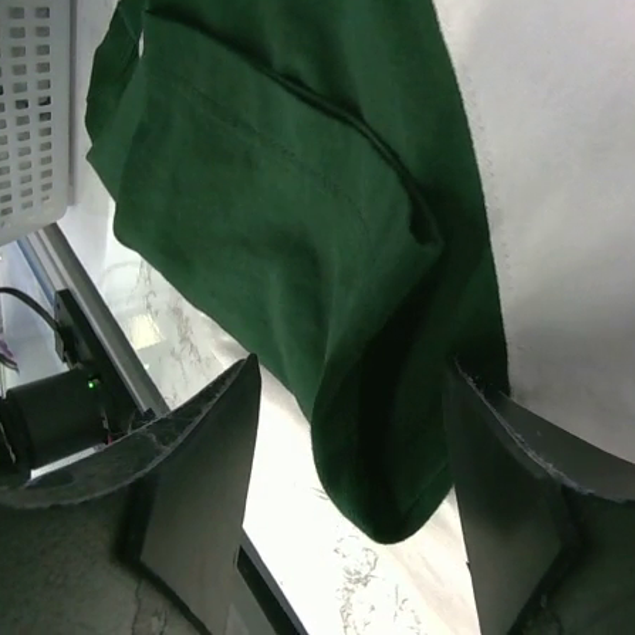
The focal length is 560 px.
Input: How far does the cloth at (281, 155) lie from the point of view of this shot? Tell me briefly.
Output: Depth: 7.1 inches.
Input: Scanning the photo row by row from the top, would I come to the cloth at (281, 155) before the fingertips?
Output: Yes.
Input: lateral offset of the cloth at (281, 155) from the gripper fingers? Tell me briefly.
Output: Estimate: 0.9 inches left.
